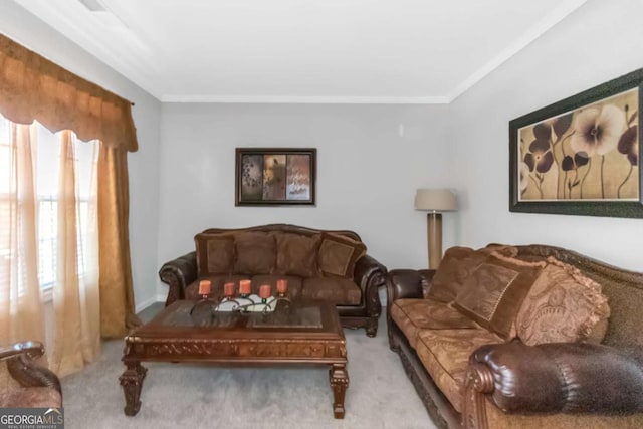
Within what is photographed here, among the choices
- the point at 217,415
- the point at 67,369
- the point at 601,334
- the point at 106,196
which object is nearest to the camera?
the point at 601,334

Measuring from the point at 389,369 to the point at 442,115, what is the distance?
3077 millimetres

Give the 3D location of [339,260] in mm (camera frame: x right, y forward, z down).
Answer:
(192, 3420, 505)

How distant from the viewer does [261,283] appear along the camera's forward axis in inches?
122

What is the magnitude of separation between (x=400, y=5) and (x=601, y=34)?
4.09ft

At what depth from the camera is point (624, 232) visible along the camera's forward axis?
1.78 meters

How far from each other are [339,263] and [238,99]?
2.39 meters

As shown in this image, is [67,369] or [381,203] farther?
[381,203]

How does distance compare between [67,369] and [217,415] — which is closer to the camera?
[217,415]

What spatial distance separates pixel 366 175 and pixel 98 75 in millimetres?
2944

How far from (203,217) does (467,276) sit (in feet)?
10.2

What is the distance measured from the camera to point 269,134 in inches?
157

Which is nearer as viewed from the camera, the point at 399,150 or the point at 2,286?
the point at 2,286

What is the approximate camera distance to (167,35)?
259 centimetres

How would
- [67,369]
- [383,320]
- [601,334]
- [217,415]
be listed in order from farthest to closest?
[383,320] → [67,369] → [217,415] → [601,334]

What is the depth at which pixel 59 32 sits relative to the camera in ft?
7.81

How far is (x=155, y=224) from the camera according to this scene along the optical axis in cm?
392

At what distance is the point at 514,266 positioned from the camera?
2.03m

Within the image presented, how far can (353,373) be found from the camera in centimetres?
236

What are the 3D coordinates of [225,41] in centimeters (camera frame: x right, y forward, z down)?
(-81, 265, -146)

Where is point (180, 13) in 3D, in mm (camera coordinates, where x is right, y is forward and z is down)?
(-1028, 2281, -1464)

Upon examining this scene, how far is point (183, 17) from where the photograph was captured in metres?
2.33

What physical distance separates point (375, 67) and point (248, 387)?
3.01 metres
